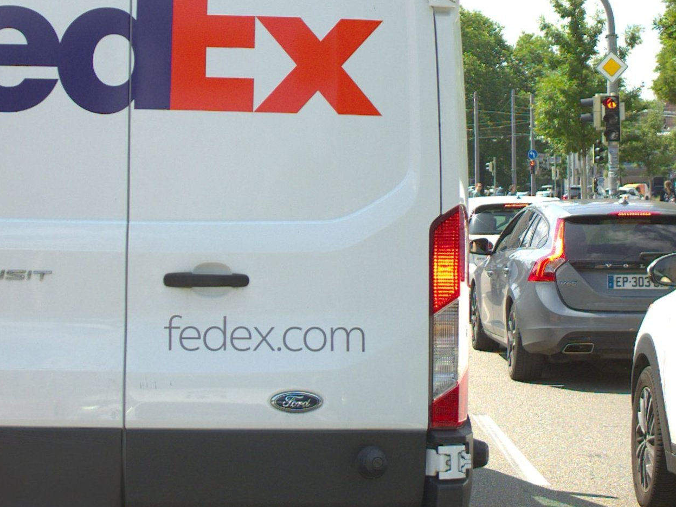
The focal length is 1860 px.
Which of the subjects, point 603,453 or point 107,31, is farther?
point 603,453

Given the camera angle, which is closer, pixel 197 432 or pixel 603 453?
pixel 197 432

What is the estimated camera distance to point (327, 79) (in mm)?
5200

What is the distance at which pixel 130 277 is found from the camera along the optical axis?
5.14m

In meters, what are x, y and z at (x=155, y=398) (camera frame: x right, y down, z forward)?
(-0.50, 0.40, 5.13)

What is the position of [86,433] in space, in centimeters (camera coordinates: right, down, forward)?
(-70, 50, 513)

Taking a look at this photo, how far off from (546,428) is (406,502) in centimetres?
722

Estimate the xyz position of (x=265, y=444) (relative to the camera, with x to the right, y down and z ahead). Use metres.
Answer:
(-0.20, 0.52, 5.14)

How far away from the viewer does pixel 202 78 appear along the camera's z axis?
5.18 metres

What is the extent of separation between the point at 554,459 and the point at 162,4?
620cm

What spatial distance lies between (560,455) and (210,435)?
20.4ft

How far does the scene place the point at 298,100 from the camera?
5201mm

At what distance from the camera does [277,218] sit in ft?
17.0

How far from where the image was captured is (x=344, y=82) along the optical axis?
5.23 meters

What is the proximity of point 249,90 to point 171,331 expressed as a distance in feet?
2.33

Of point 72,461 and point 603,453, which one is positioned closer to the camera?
point 72,461

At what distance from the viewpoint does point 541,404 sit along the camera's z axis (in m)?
13.5

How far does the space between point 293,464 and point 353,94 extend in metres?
1.04

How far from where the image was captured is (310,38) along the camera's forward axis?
17.0 ft

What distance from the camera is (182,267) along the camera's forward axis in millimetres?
5166

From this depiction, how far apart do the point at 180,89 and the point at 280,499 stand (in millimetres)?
1161
